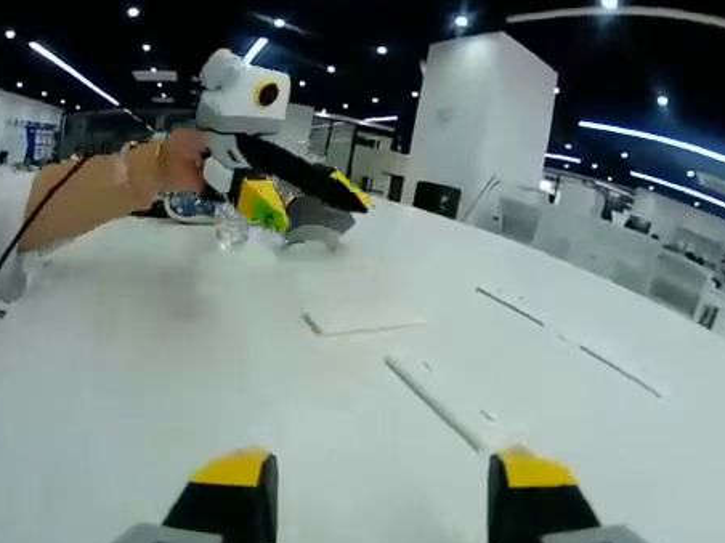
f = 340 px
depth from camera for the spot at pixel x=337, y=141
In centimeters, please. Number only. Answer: 507.4
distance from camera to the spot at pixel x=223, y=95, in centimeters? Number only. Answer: 25.0
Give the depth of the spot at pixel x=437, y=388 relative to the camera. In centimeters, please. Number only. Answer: 22.0
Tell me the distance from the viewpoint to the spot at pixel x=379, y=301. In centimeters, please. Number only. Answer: 36.3
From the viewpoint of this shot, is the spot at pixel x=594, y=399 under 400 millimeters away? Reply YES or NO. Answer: YES
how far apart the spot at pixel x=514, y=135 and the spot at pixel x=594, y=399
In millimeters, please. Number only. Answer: 2990
